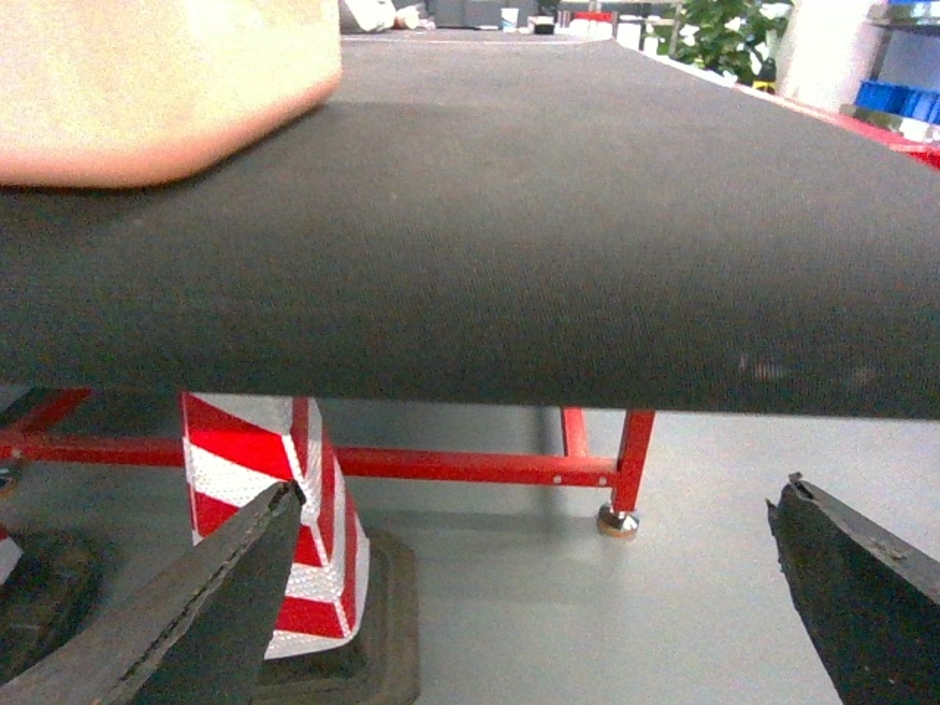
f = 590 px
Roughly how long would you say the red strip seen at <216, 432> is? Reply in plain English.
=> 12.0cm, roughly.
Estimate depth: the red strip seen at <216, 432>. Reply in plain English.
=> Depth: 64.1cm.
